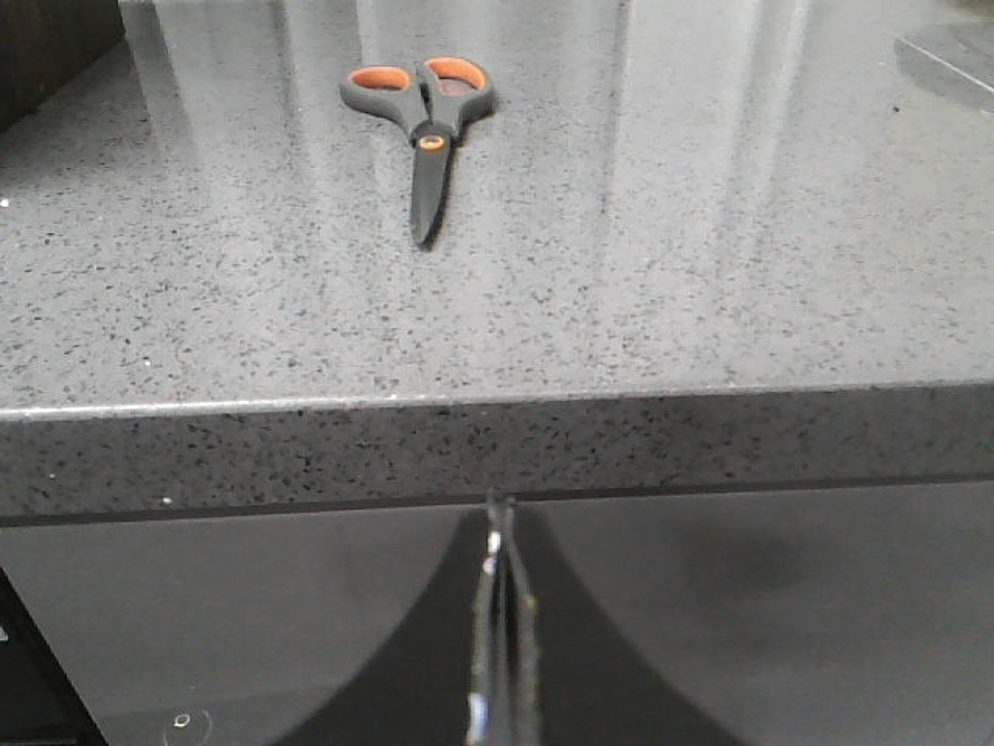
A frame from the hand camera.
[request] Work out where to send the fingers, relative to themselves, to reach the scissors at (446, 92). Give it in centimeters.
[reply] left: 2.5 centimeters, up: 6.0 centimeters, forward: 32.7 centimeters
